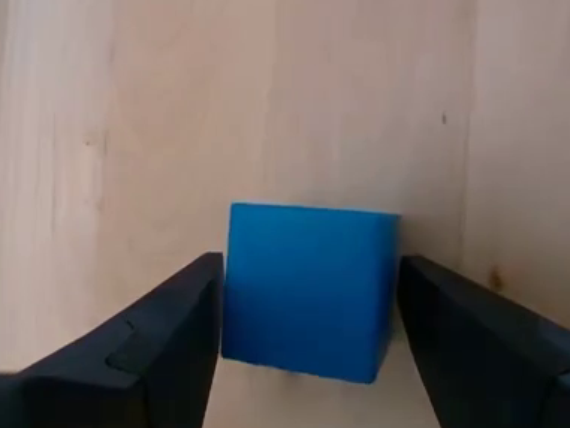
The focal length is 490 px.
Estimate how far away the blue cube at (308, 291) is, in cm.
8.9
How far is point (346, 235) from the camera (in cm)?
8.8
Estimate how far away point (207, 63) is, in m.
0.121
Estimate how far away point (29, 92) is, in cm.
13.8
